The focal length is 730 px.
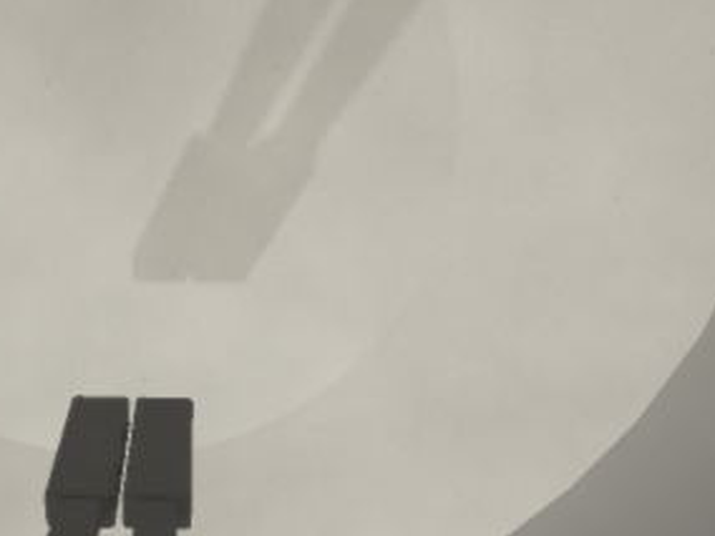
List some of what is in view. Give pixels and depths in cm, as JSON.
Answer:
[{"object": "plate", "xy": [101, 124], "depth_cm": 12.8}]

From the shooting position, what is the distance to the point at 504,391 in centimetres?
15.9

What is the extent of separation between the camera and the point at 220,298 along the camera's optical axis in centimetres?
14.7

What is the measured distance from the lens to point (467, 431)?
161 mm

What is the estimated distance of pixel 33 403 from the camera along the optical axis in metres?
0.147

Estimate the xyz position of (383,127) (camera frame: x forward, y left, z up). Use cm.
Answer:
(14.0, -0.4, 2.5)

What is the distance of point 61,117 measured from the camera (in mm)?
126

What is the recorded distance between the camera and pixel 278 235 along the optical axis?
0.144 m

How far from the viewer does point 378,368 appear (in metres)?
0.159

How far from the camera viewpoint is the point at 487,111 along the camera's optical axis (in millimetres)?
142
